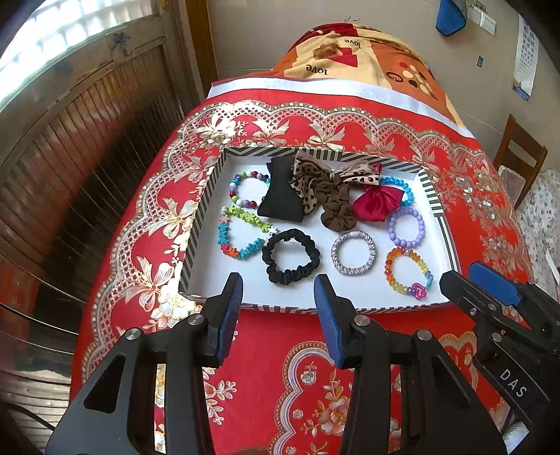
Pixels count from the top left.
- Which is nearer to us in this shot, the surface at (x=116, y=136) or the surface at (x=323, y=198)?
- The surface at (x=323, y=198)
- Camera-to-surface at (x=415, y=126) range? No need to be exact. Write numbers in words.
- Thirty-seven centimetres
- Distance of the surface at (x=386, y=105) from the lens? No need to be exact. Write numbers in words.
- Thirty-seven centimetres
